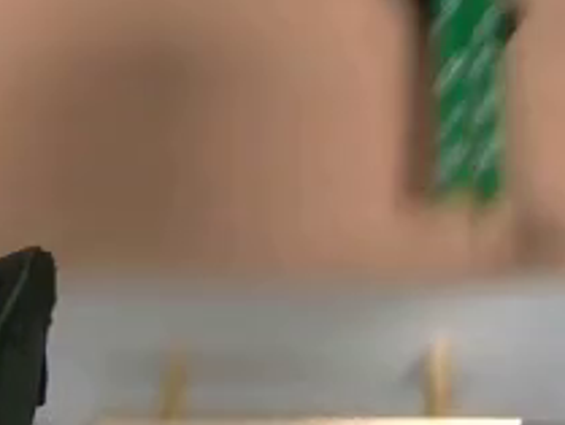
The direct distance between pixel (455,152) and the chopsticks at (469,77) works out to 2.1 centimeters.
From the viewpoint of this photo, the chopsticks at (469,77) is 21.4 centimeters away.
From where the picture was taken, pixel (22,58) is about 23.2 centimeters away.
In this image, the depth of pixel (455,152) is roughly 20.4 centimeters.
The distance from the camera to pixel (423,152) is 21.9 centimeters.
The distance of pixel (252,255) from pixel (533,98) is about 8.5 centimeters.
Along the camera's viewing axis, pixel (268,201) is 21.2 centimeters out.
